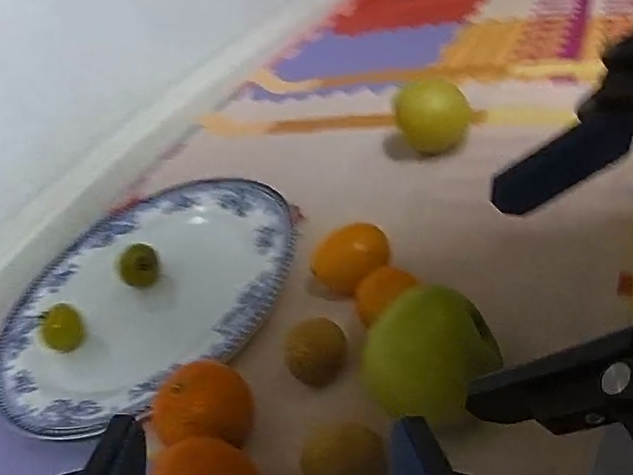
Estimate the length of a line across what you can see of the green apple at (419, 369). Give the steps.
Real size ≈ 4.7 cm
Endpoints: (389, 413), (468, 300)
Size in the image = √((468 − 389)² + (413 − 300)²) = 138 px
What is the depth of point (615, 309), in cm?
18.5
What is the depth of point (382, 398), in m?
0.17
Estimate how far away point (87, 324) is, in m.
0.33
